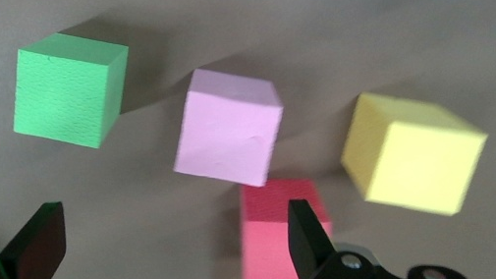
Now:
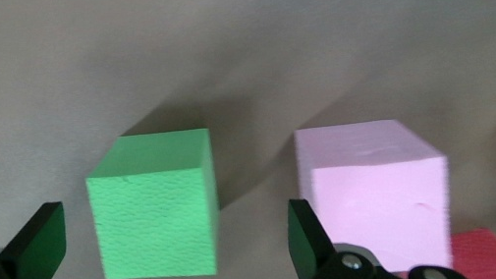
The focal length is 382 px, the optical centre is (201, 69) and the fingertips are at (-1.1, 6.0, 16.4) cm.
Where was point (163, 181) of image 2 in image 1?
[77, 68]
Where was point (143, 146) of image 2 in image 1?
[72, 43]
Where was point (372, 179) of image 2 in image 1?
[228, 110]
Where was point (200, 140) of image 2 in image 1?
[118, 52]
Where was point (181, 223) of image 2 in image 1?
[81, 103]
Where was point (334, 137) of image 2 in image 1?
[220, 79]
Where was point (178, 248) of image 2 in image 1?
[74, 121]
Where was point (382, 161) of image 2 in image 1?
[239, 99]
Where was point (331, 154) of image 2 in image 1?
[210, 87]
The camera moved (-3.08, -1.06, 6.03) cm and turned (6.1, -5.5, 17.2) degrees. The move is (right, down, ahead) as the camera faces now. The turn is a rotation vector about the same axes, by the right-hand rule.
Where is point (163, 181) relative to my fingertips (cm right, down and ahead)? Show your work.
Match in image 1: (77, 68)
Lens distortion: small
Without the rotation = (77, 68) rotated by (-6.1, 5.5, -17.2) degrees = (126, 139)
Disparity in y = 139 - 181 = -42 px
Pixels from centre = 139 - 69 = 70 px
Depth = (focal length · move down - pixels from centre · move ahead) / disparity = (382 · (-1.06) - 70 · 6.03) / (-42) = (-404.92 - 422.1) / (-42) = -827.02 / (-42) = 19.7 cm
Right of the camera = (x - centre x) · depth / focal length = (163 - 201) · 19.7 / 382 = -2.0 cm
Down from the camera = (y - centre y) · depth / focal length = (181 - 69) · 19.7 / 382 = 5.8 cm
Offset = (right, down, depth) - fingertips = (-2.0, 5.8, 19.7) - (-1.1, 6.0, 16.4) = (-0.9, -0.2, 3.3) cm
Between the fingers? no
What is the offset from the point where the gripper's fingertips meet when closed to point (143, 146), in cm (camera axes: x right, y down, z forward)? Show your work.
Match in image 1: (72, 43)
Lens distortion: small
Without the rotation = (72, 43) rotated by (-6.1, 5.5, -17.2) degrees = (115, 116)
Disparity in y = 116 - 146 = -30 px
Pixels from centre = 116 - 69 = 47 px
Depth = (focal length · move down - pixels from centre · move ahead) / disparity = (382 · (-1.06) - 47 · 6.03) / (-30) = (-404.92 - 283.41) / (-30) = -688.33 / (-30) = 22.9 cm
Right of the camera = (x - centre x) · depth / focal length = (143 - 201) · 22.9 / 382 = -3.5 cm
Down from the camera = (y - centre y) · depth / focal length = (146 - 69) · 22.9 / 382 = 4.6 cm
Offset = (right, down, depth) - fingertips = (-3.5, 4.6, 22.9) - (-1.1, 6.0, 16.4) = (-2.4, -1.4, 6.5) cm
Between the fingers? no
